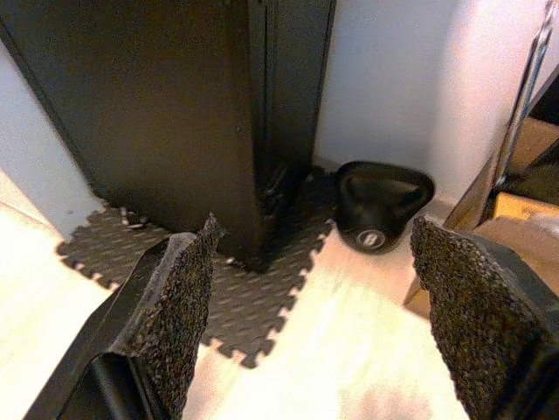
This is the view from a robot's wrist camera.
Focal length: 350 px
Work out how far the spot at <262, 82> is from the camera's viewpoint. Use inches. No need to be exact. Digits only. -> 19
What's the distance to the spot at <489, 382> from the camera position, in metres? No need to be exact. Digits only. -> 0.07
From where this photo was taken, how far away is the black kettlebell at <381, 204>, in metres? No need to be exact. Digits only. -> 0.81
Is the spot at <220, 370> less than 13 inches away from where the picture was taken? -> no
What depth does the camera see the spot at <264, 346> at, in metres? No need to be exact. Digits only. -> 0.74
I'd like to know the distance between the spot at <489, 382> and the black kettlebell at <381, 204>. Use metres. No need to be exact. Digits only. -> 0.77
